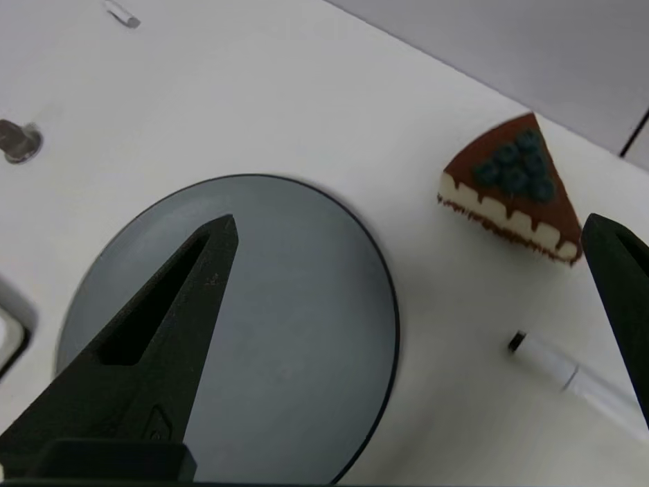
**Need the farther of point [263, 76] and the cake slice @ [515, 191] from the camera.
(a) point [263, 76] (b) the cake slice @ [515, 191]**
a

**How much more distant from the viewpoint is point [303, 129] than point [618, 385]?
(a) 12.5cm (b) 17.6cm (c) 34.7cm (d) 24.7cm**
a

**If I'm looking through this camera, how far away is point [336, 260]?
(a) 53.9cm (b) 30.3cm**
b

